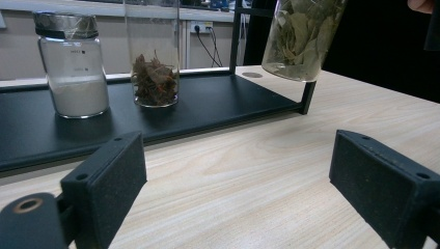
* **the white-powder jar located at [73, 64] measured length:** 4.2 inches
* **sensor-to-white-powder jar located at [73, 64] distance:** 9.0 inches
